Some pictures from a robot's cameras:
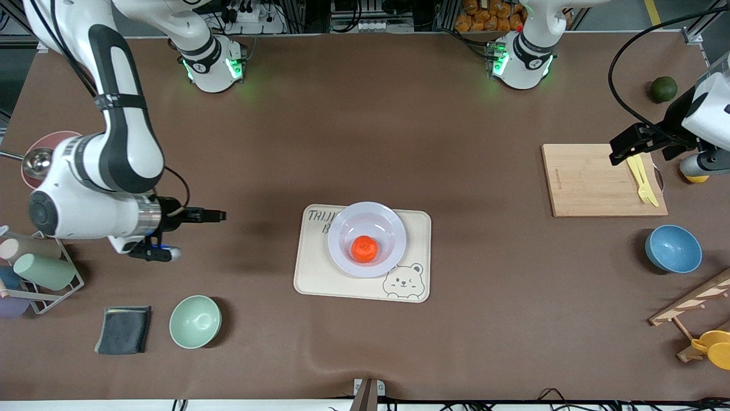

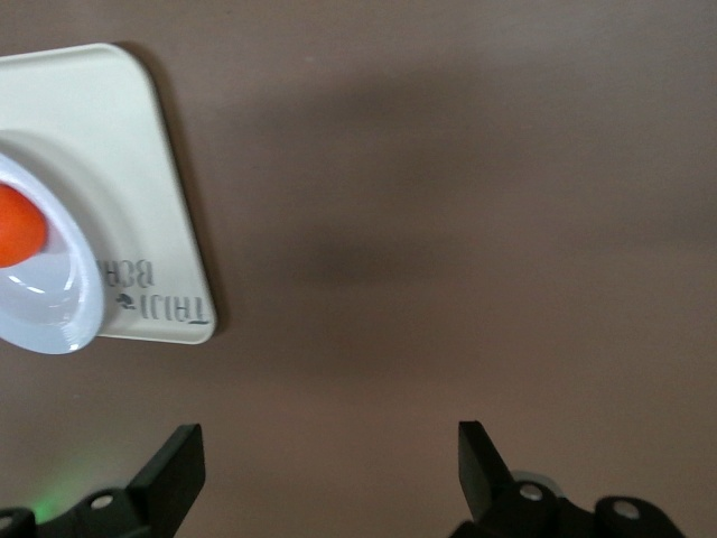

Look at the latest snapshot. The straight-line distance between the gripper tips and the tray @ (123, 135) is 31 centimetres.
